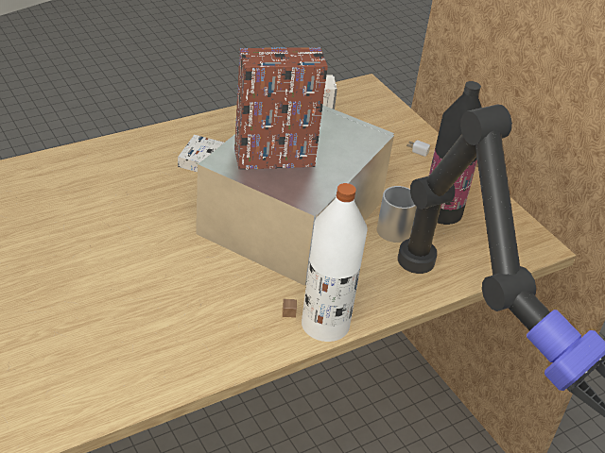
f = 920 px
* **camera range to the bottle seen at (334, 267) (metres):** 1.52
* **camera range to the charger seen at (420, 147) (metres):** 2.09
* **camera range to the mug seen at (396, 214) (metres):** 1.82
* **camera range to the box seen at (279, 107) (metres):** 1.64
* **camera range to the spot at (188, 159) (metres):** 1.96
